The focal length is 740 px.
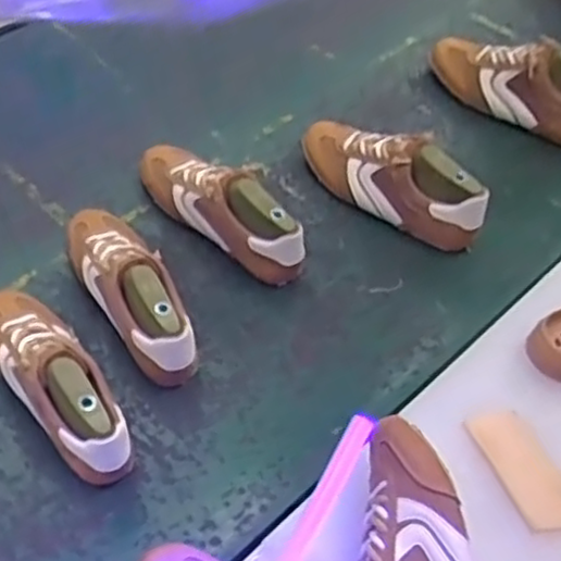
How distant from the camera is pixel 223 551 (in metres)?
0.663

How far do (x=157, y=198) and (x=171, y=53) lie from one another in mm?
309

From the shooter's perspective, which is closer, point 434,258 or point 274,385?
point 274,385

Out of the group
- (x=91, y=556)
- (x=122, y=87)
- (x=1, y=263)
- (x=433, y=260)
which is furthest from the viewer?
(x=122, y=87)

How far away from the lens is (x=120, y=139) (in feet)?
3.565

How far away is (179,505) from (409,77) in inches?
32.92

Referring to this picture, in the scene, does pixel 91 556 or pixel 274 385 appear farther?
pixel 274 385

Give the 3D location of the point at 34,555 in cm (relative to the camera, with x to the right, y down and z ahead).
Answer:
(-22.7, 25.2, 63.8)

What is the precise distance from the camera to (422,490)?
1.943 feet

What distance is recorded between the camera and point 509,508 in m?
0.688

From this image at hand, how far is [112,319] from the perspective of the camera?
32.35 inches

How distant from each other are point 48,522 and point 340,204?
587 millimetres

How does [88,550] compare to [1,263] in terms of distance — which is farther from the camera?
[1,263]

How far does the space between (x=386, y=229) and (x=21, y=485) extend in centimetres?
58.3

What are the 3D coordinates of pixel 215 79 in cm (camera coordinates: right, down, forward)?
(-10.1, -29.2, 116.7)

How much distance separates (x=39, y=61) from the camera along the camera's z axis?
1.170 m

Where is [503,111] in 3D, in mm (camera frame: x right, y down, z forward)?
(324, -241, 1214)

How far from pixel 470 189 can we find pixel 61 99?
0.596m

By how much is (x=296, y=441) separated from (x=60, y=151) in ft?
1.842

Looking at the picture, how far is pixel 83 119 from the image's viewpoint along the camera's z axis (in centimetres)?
110.7

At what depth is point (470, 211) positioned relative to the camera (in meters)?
0.973

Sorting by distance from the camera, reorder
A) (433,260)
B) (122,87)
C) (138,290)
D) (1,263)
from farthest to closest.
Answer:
(122,87) > (433,260) > (1,263) > (138,290)

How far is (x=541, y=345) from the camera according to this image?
811 mm
